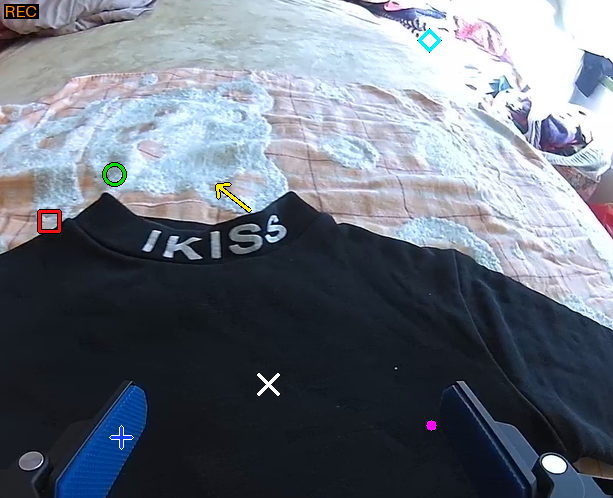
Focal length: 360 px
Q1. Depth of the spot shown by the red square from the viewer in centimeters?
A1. 22.6

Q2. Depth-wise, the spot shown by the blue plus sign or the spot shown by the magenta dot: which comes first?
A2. spot shown by the blue plus sign

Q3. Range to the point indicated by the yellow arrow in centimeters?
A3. 28.4

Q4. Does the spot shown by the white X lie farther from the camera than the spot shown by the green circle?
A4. no

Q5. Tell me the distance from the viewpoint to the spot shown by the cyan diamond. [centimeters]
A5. 126.2

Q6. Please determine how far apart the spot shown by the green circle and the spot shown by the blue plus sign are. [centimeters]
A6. 24.3

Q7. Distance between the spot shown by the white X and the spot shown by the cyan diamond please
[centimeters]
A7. 153.8

